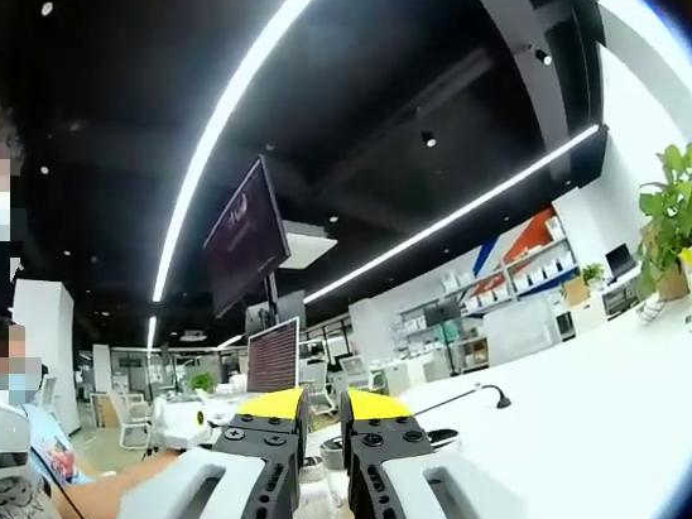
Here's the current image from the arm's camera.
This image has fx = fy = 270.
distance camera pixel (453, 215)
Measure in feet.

12.7 feet.

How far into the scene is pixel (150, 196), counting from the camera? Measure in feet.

8.5 feet.

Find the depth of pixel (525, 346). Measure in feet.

3.9 feet.

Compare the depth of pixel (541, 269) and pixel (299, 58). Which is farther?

Pixel (541, 269).

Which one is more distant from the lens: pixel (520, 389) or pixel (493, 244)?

Pixel (493, 244).

